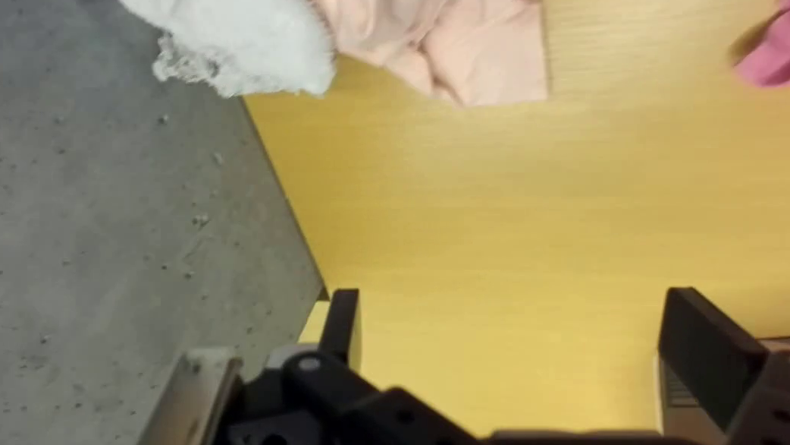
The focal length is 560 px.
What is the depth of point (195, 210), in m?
0.53
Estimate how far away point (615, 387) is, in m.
0.78
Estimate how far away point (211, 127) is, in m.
0.54
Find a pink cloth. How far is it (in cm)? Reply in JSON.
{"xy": [450, 32], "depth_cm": 47.4}
